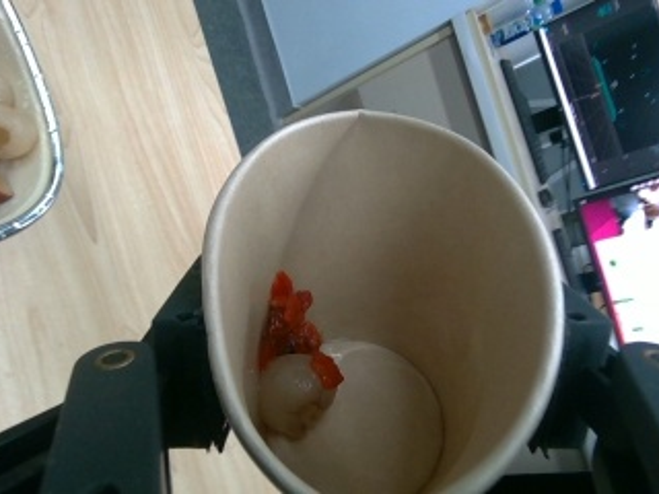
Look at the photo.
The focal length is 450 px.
the paper cup at column 379, row 309 z distance from camera ... 5 in
the point at column 437, row 231 to the point at column 445, row 46 dist ... 55 in
the point at column 342, row 190 observed depth ... 4 in
less depth (the point at column 295, row 101 vs the point at column 437, row 231) ... The point at column 437, row 231
the point at column 223, row 145 observed depth ... 18 in
the point at column 68, row 182/the point at column 612, row 241 closer to camera ... The point at column 68, row 182
distance from camera to the point at column 445, row 46 ... 53 in
dist the paper cup at column 379, row 309 to the point at column 612, row 241 ... 65 in
